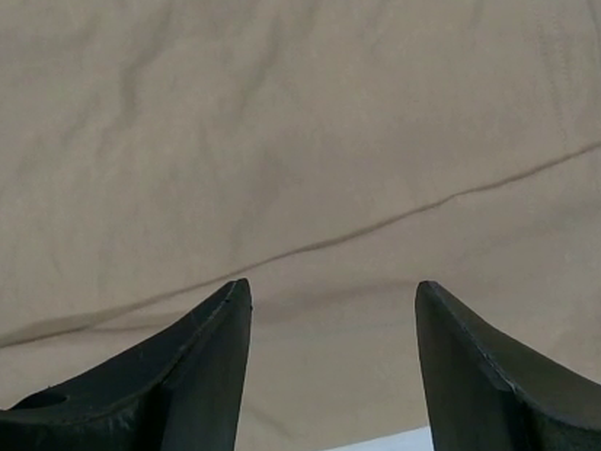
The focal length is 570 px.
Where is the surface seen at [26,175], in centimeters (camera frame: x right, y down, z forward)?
(-12.8, -2.4, 27.7)

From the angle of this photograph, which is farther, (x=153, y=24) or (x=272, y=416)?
(x=272, y=416)

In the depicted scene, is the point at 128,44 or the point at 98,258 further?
the point at 98,258

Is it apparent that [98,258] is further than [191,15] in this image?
Yes

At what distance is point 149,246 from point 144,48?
91 mm

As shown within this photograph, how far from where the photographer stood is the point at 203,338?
102 millimetres

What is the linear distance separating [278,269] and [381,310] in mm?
54

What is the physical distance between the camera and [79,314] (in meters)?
0.29

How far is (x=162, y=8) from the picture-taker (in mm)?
255

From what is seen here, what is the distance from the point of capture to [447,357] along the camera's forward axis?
10.7cm

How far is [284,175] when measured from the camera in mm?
266

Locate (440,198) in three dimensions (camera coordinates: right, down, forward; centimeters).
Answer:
(6.5, -1.2, 26.3)

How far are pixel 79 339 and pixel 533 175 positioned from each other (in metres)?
0.23

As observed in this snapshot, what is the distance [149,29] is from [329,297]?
14.7 cm

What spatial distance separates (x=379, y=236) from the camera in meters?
0.27

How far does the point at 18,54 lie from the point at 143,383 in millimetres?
233

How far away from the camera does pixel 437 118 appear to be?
25.4cm

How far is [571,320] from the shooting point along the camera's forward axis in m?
0.27

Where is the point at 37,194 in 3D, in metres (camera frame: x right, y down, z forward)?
(-0.124, -0.015, 0.278)

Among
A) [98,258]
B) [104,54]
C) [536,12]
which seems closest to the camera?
[536,12]

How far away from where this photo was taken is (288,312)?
28.0 cm

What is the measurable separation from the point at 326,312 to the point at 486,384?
0.20 m

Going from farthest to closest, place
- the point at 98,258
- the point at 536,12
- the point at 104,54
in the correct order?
the point at 98,258
the point at 104,54
the point at 536,12
